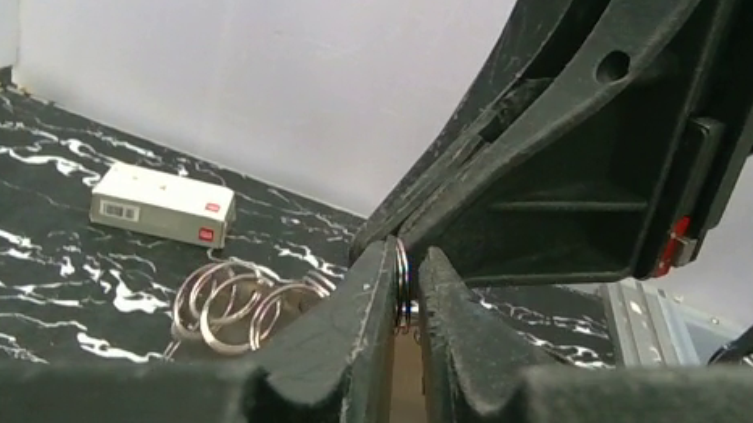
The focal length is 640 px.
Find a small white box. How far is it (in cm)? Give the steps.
Location: (143, 201)
Opposite edges: (92, 190), (233, 219)
Size in the image = √((233 - 92)² + (219 - 190)²) = 144 px
Real size ≈ 11.9 cm
Depth = focal length · real size / size in the image = 640 · 11.9 / 144 = 52.9 cm
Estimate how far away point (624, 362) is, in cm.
61.0
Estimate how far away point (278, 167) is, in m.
0.74
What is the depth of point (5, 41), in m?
0.72
